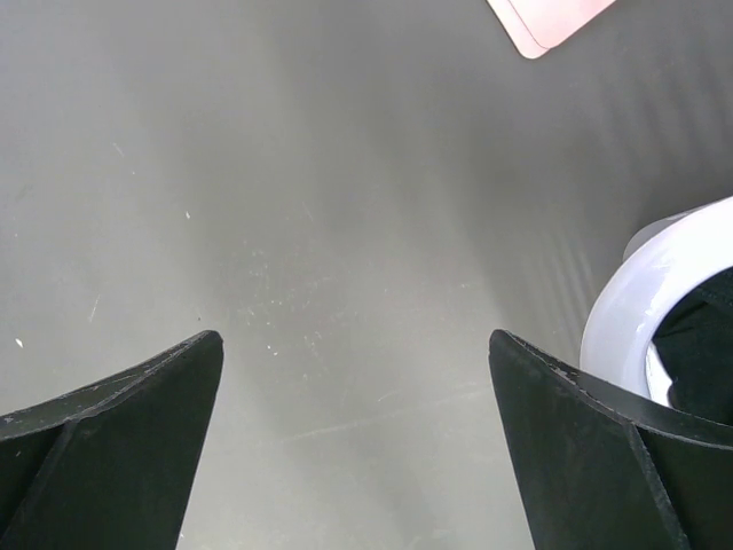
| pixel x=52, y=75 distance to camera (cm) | 22.3 |
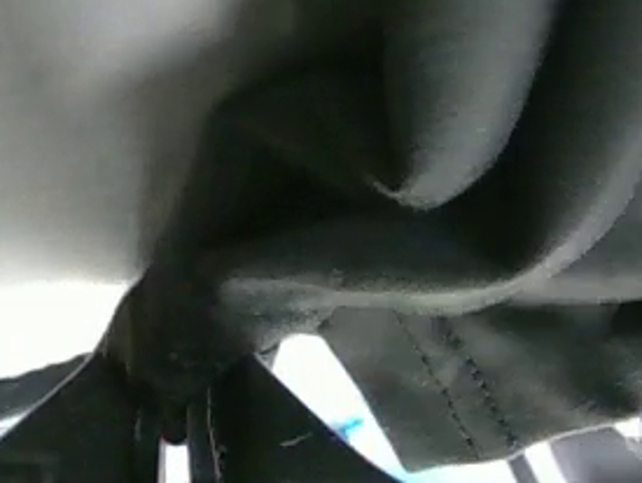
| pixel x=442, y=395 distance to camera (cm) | 14.0 |
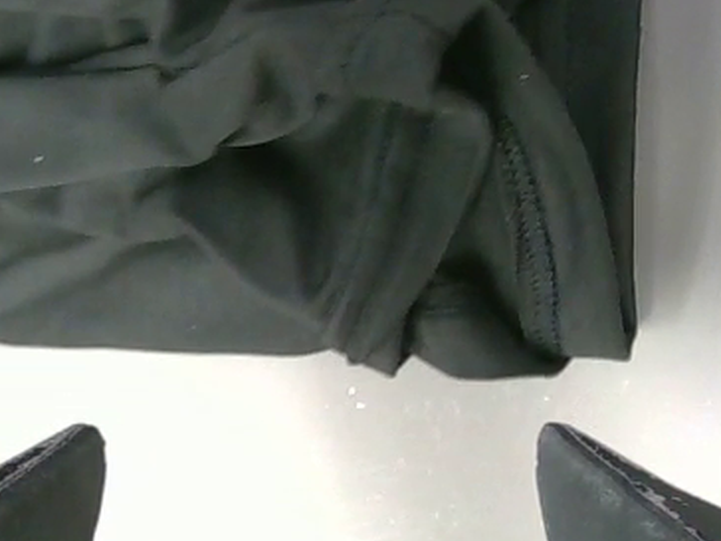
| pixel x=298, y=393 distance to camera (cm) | 23.8 |
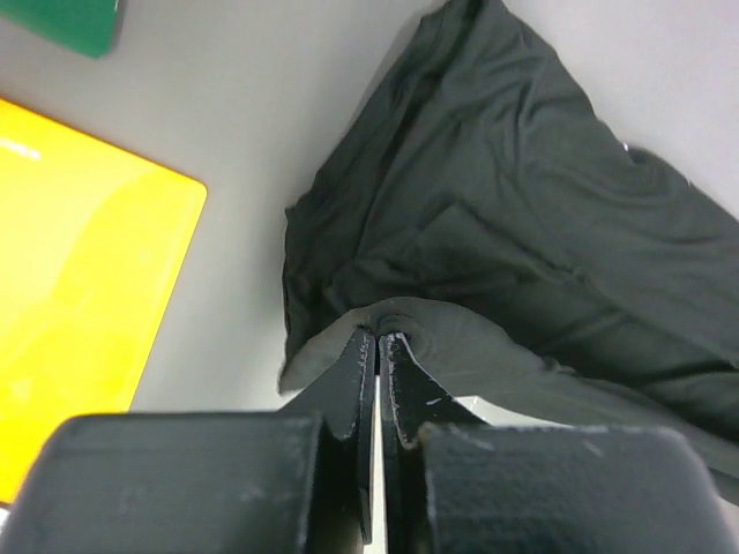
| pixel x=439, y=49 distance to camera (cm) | 31.5 |
